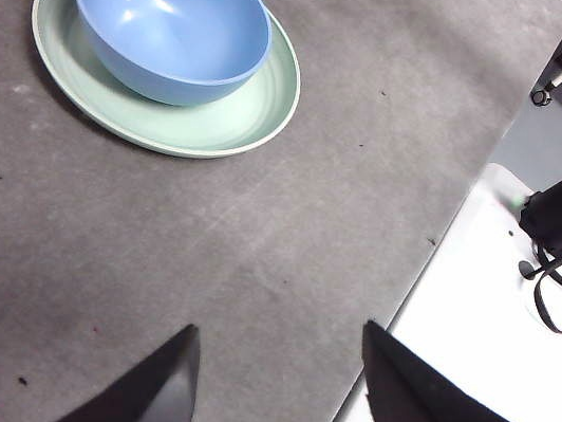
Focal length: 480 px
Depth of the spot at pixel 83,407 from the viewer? 8.2 cm
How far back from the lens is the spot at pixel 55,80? 33.8 cm
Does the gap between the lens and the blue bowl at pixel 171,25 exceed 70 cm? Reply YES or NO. NO
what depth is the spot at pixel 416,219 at 42.3 cm
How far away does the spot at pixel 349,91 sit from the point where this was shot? 46.5 cm
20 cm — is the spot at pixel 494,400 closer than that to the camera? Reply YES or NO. NO
